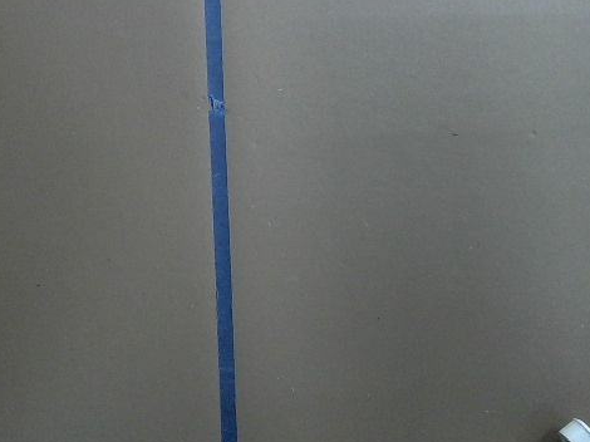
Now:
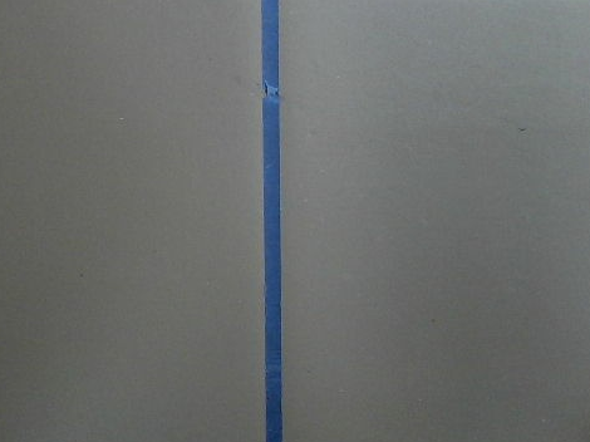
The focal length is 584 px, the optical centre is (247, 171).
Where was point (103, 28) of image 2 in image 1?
[55, 48]
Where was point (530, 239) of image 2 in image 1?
[467, 238]
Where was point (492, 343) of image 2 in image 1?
[435, 338]
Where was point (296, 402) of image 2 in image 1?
[250, 401]
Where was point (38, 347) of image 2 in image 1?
out of view
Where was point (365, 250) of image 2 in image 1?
[311, 253]
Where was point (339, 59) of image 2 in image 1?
[280, 73]
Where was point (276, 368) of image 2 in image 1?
[229, 369]
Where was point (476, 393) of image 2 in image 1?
[422, 387]
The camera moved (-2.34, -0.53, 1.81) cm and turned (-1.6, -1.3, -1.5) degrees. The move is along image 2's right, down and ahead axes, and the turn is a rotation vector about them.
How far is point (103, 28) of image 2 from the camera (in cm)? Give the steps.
Match in image 1: (55, 48)
Lens distortion: small
With the camera's turn undone = (55, 48) rotated by (1.6, 1.3, 1.5) degrees = (72, 27)
Parallax in x = 72 - 103 = -31 px
Pixels from centre = 72 - 247 = -175 px
Depth = (focal length * move right - pixels from centre * move ahead) / parallax = (584 * (-2.34) - (-175) * 1.81) / (-31) = (-1366.56 - (-316.75)) / (-31) = -1049.81 / (-31) = 33.9 cm
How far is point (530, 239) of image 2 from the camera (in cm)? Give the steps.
Match in image 1: (467, 238)
Lens distortion: small
With the camera's turn undone = (467, 238) rotated by (1.6, 1.3, 1.5) degrees = (480, 228)
Parallax in x = 480 - 530 = -50 px
Pixels from centre = 480 - 247 = 233 px
Depth = (focal length * move right - pixels from centre * move ahead) / parallax = (584 * (-2.34) - 233 * 1.81) / (-50) = (-1366.56 - 421.73) / (-50) = -1788.29 / (-50) = 35.8 cm
